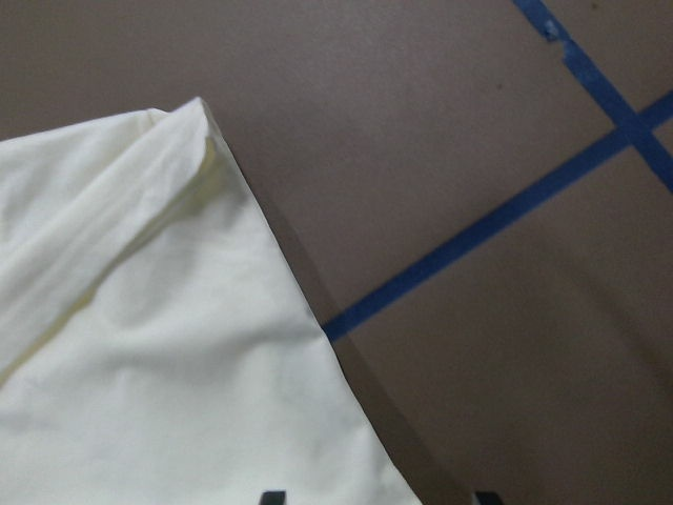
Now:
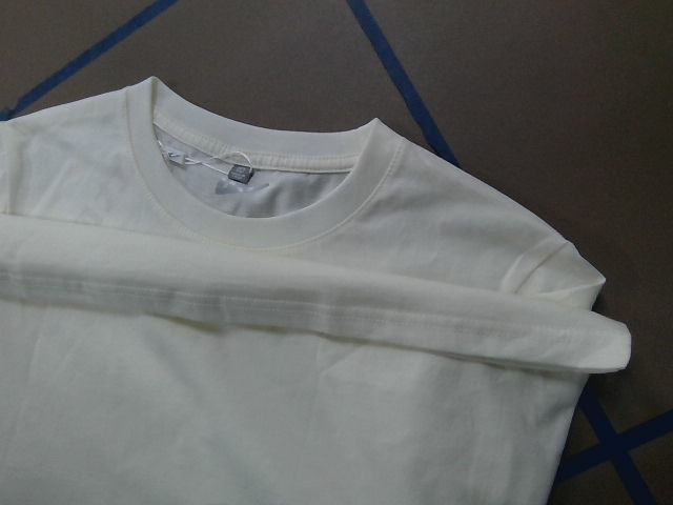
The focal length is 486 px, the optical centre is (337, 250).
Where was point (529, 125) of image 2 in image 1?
out of view
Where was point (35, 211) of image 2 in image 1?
out of view
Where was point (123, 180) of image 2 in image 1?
out of view
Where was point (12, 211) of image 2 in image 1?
out of view
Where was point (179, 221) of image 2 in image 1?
out of view
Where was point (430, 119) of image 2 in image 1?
out of view
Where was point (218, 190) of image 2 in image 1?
out of view
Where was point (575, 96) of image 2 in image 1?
out of view
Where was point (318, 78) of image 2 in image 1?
out of view
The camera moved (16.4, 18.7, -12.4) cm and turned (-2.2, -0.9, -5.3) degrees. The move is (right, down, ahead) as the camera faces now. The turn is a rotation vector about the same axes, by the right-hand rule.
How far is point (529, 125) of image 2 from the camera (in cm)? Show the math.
Same point in image 1: out of view, so can't triangulate
Depth by eye ≈ 29.2 cm
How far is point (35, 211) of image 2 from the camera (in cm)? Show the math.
Same point in image 1: out of view, so can't triangulate
Depth by eye ≈ 35.5 cm
